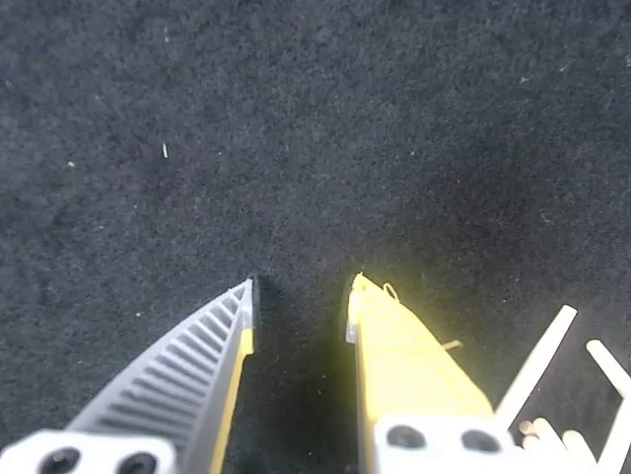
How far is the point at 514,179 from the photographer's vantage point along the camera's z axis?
0.132 meters

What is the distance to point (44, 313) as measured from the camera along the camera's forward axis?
121 mm

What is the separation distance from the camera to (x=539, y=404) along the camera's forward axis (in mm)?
144

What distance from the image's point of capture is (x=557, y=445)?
14.5 cm

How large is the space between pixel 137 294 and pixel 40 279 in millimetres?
26

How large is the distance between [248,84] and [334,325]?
2.82 inches

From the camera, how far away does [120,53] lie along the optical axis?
0.114 metres

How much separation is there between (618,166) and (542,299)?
0.151 ft

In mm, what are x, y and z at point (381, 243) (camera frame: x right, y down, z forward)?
(22, 4, 130)

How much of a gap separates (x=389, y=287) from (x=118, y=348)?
7.7 centimetres

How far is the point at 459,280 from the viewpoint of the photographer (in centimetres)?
13.4

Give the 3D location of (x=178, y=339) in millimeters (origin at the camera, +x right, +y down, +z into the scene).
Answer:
(-27, 23, 97)

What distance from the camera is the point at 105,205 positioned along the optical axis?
118 mm

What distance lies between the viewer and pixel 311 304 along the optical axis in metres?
0.130

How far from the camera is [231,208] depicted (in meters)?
0.123

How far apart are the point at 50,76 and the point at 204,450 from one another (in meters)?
0.096

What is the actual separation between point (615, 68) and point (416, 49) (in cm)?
6.1

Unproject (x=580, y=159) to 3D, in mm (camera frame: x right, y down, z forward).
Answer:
(82, -21, 134)
